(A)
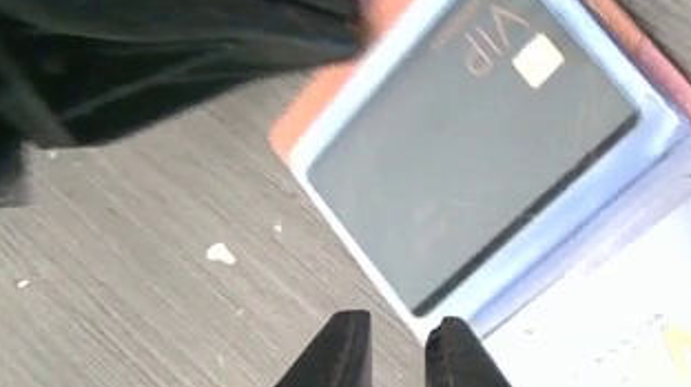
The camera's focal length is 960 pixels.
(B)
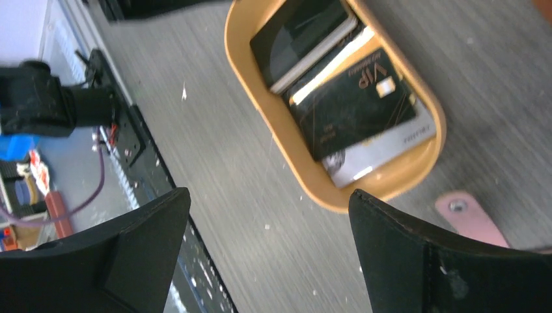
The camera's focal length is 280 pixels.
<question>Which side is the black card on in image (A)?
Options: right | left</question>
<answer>right</answer>
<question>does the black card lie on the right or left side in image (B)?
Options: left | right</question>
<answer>right</answer>
